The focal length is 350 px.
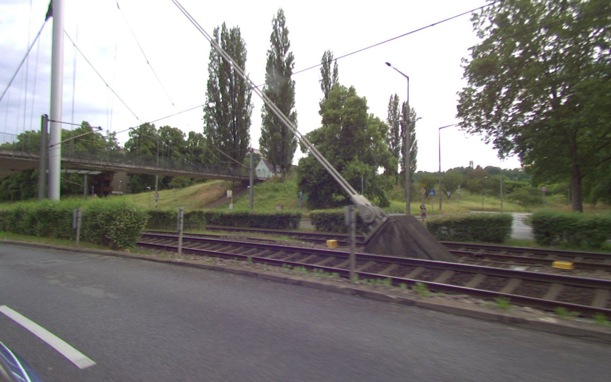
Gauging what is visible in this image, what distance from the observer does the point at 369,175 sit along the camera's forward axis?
3820cm

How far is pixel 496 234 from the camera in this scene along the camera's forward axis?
13.0 meters

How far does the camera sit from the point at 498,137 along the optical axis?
2597cm

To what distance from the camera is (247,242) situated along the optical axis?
43.2 feet

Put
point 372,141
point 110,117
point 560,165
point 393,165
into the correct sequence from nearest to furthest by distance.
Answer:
1. point 560,165
2. point 110,117
3. point 372,141
4. point 393,165

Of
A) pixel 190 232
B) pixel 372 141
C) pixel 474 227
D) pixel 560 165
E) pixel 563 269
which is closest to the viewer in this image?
pixel 563 269

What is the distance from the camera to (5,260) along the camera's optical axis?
9153 millimetres

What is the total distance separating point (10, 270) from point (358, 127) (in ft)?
134

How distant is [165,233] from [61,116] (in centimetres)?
1956

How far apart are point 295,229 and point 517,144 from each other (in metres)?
16.4

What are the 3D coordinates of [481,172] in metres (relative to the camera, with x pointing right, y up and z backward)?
(39.63, 4.16, -80.00)

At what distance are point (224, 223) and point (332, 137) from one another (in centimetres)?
2023

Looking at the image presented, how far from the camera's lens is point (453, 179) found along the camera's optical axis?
72165mm

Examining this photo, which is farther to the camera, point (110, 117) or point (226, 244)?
point (110, 117)

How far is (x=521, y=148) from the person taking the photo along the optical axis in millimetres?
23088

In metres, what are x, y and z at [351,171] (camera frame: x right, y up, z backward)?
(4.97, 2.01, -37.88)

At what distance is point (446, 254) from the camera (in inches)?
384

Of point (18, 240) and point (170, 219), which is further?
point (170, 219)

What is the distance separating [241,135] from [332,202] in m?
26.4

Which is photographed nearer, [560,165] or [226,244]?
[226,244]

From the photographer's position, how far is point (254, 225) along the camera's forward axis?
2275 cm

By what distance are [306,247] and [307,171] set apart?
30.4 m

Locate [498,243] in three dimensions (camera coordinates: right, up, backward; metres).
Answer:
(7.03, -1.85, -12.87)
